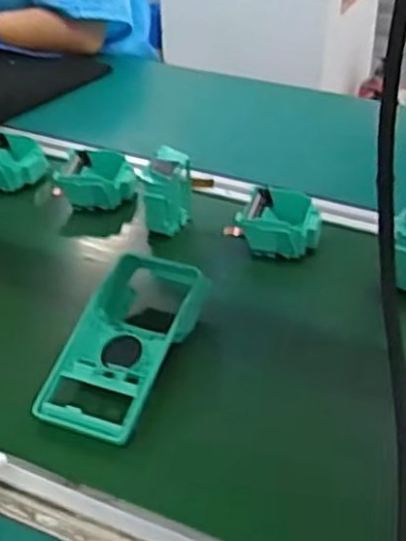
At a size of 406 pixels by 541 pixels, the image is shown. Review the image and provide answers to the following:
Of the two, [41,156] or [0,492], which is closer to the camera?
[0,492]

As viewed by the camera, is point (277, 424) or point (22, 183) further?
point (22, 183)

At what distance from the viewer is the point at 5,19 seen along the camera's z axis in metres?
1.16

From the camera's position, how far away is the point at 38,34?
3.807 ft

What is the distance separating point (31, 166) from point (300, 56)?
99.1cm

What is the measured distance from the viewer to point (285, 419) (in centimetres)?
58.1

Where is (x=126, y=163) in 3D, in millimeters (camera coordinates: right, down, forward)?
(-89, -125, 852)

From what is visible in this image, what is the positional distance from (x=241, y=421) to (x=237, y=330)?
9.0 centimetres

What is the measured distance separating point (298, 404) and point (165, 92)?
0.68 metres

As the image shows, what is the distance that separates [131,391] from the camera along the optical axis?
1.890 ft

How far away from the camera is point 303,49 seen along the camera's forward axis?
65.90 inches

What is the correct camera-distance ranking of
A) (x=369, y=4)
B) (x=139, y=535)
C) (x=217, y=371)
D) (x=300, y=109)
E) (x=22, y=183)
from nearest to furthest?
(x=139, y=535), (x=217, y=371), (x=22, y=183), (x=300, y=109), (x=369, y=4)

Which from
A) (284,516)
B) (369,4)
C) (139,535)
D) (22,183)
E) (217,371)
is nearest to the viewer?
(139,535)

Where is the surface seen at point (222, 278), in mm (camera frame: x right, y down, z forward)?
(20, 8, 726)

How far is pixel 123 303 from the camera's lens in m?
0.68

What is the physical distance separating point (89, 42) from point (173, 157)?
19.00 inches

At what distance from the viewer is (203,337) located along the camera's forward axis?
25.83 inches

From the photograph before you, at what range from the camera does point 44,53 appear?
1.18m

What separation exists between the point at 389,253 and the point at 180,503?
389 millimetres

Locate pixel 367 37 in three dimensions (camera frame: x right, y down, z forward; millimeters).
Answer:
(472, -668, 2060)

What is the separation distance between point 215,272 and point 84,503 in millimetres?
292

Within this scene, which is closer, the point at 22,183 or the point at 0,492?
the point at 0,492

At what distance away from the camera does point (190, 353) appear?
64.4cm
